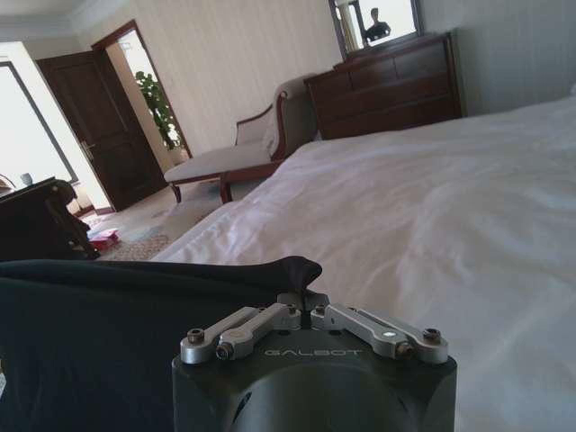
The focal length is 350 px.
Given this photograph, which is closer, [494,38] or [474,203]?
[474,203]

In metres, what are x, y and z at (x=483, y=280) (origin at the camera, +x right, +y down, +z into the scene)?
(0.281, 0.087, 0.493)

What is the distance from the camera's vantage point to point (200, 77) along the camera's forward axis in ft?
13.337

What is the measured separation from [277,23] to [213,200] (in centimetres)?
185.4

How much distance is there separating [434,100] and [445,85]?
0.128 metres

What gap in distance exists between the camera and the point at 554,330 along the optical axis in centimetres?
39.2

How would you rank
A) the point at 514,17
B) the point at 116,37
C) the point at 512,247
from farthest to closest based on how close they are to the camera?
the point at 116,37 → the point at 514,17 → the point at 512,247

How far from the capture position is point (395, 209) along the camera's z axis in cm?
77.3

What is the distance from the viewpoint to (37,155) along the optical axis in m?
4.695

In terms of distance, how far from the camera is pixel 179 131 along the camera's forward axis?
461.0cm

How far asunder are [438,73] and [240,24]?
2070 millimetres

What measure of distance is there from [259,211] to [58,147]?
490.3 centimetres

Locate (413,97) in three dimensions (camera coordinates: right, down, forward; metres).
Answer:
(0.992, -0.929, 2.685)

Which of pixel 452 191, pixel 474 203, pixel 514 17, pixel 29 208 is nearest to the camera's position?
pixel 474 203

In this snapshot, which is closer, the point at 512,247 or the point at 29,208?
the point at 512,247

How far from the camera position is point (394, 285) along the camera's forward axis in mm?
546

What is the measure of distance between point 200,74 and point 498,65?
117.42 inches

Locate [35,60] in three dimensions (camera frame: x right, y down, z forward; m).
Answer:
(-2.931, -1.866, 4.114)

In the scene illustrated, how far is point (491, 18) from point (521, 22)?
7.84 inches

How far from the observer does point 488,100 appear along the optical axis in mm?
2870

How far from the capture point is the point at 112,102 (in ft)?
15.617

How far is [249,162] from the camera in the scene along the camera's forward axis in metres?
3.371

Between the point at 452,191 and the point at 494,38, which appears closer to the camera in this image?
the point at 452,191
